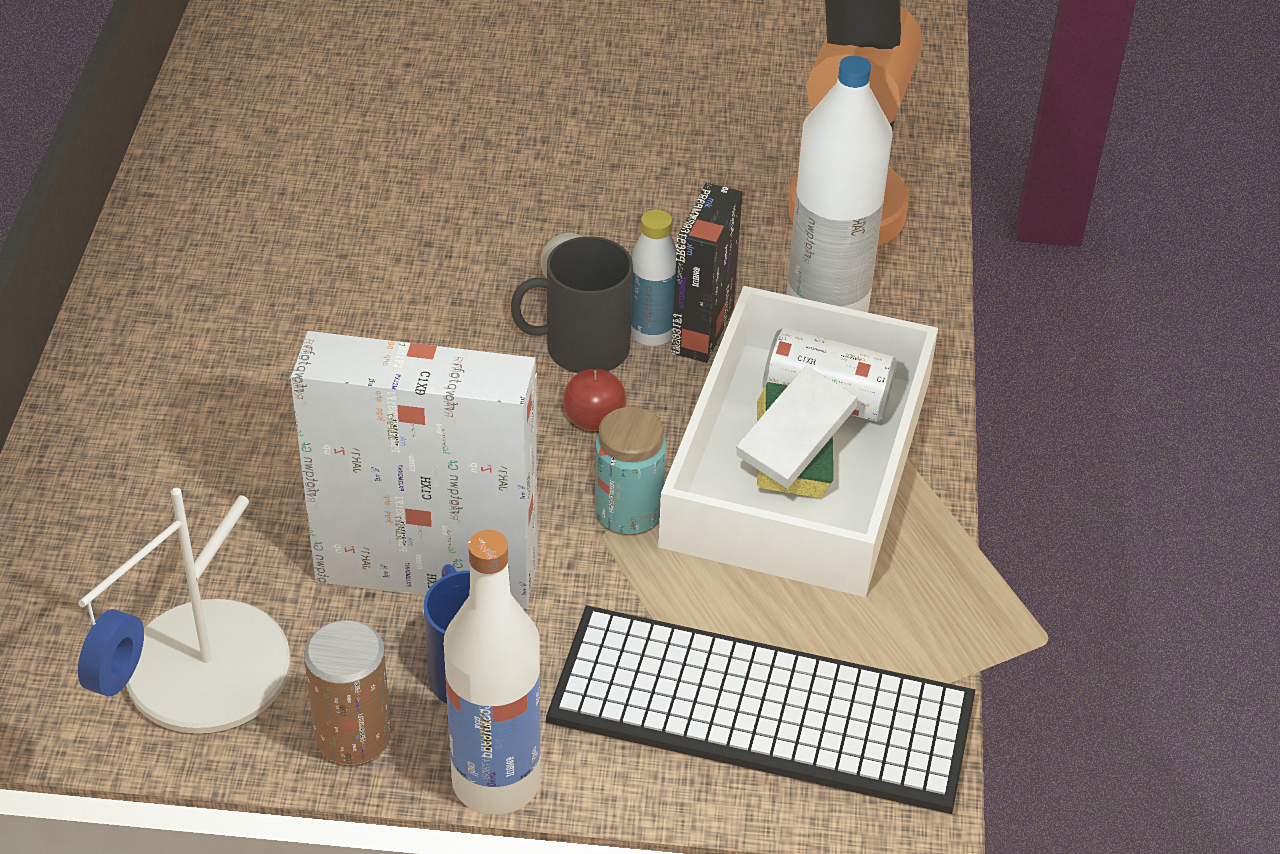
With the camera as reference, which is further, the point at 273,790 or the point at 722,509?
the point at 722,509

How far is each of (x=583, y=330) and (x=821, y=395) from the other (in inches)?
10.25

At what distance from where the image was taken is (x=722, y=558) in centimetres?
203.7

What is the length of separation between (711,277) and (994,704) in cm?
114.8

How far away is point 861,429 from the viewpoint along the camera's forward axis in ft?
7.102

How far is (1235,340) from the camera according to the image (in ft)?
11.841

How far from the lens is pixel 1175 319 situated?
143.37 inches

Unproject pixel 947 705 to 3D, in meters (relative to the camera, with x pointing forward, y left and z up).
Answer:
(1.914, -0.270, -0.245)

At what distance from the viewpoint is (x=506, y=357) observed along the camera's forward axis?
1.845 metres

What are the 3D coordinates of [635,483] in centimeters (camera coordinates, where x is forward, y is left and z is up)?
(200.6, 0.4, -5.2)

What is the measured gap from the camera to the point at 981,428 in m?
3.450

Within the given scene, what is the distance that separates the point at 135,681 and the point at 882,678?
0.657 metres

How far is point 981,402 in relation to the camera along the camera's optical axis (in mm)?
3491

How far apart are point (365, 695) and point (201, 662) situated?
0.659ft

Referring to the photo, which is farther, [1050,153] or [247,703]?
[1050,153]

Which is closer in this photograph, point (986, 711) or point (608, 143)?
point (608, 143)

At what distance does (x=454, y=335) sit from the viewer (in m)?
2.249
